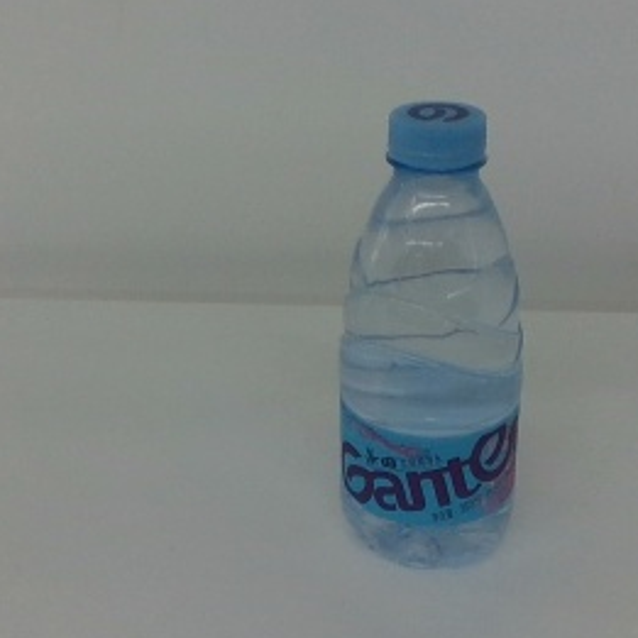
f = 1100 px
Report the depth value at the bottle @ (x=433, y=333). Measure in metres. The depth is 0.348 metres.
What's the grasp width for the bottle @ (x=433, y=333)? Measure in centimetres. My estimate is 5.9 centimetres.
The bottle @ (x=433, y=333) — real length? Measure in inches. Approximately 6.3 inches.
